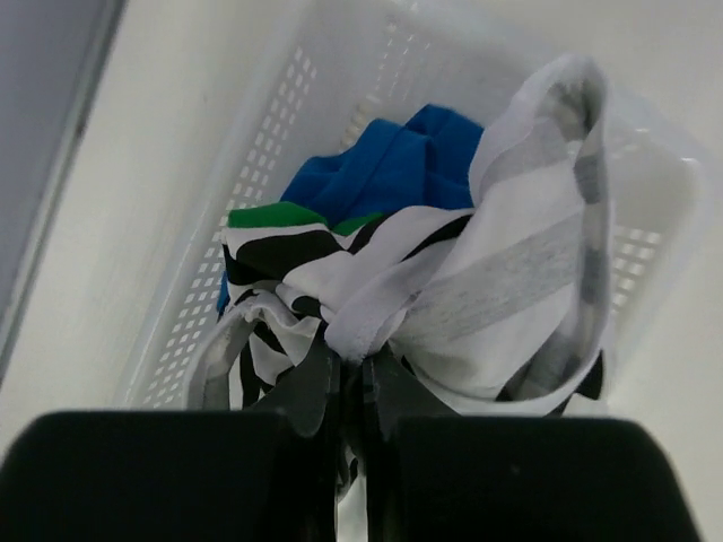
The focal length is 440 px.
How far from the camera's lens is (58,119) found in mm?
354

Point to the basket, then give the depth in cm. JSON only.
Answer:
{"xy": [271, 124], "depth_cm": 26.1}

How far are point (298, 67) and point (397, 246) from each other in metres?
0.17

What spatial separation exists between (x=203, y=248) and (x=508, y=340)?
0.19m

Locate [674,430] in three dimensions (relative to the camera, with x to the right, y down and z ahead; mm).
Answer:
(274, 137, 383)

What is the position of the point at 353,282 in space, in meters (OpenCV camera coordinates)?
(-0.003, 0.002, 0.131)

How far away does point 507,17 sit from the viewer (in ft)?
1.10

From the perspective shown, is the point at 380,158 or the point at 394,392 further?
the point at 380,158

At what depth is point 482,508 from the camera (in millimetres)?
31

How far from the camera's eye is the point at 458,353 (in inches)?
5.02

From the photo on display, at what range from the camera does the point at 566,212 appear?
5.67 inches

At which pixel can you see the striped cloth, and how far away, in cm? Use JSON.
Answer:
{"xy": [508, 271], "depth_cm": 13.1}

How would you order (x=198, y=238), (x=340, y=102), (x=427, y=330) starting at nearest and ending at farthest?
1. (x=427, y=330)
2. (x=198, y=238)
3. (x=340, y=102)

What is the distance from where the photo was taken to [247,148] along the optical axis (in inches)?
9.93

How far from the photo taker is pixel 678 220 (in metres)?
0.25

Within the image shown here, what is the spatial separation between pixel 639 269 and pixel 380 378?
23.7 cm

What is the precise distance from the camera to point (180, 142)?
344mm

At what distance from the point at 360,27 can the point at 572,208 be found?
18.9 cm

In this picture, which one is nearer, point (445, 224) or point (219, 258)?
point (445, 224)
